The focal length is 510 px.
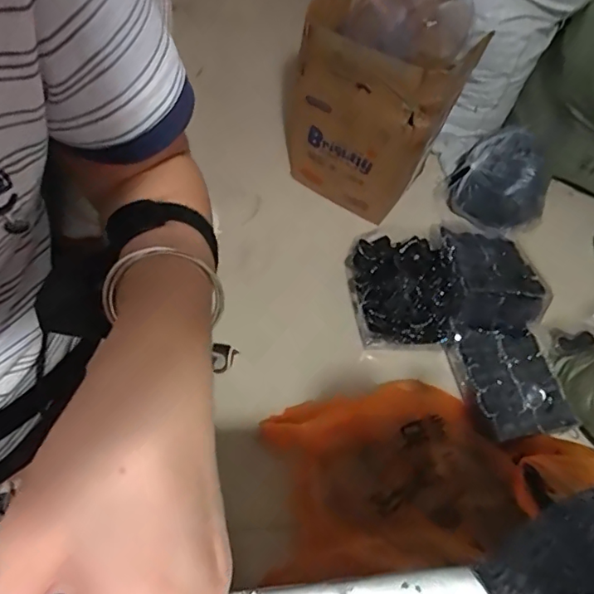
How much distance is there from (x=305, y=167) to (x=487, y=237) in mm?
494

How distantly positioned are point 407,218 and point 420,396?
0.493 m

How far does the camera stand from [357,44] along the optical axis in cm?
102.2

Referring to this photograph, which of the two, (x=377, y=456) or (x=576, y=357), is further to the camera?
(x=576, y=357)

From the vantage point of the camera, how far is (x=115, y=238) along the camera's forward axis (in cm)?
31.2

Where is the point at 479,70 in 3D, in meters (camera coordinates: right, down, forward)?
(0.449, -0.554, 1.247)

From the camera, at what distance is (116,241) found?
0.313 metres

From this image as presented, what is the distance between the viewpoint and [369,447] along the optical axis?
96.7 centimetres

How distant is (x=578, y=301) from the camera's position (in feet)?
4.018

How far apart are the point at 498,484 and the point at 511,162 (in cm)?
74.7

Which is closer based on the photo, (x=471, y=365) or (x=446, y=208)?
(x=471, y=365)

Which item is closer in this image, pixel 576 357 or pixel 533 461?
pixel 533 461

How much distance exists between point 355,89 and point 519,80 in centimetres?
47.6

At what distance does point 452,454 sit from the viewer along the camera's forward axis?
94.2cm

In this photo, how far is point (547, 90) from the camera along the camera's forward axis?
129.4 centimetres

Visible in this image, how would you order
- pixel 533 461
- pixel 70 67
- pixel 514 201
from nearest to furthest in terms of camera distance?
pixel 70 67 < pixel 533 461 < pixel 514 201

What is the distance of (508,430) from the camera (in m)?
1.022

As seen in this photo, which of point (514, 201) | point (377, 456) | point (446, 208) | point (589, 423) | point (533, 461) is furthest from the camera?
point (446, 208)

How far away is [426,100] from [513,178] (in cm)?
34.7

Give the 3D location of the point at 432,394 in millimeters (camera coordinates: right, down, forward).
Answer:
(281, 202, 1052)

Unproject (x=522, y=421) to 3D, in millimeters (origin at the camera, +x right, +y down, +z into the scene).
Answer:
(455, 252, 1026)

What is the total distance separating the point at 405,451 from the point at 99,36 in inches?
34.74

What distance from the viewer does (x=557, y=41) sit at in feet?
4.161
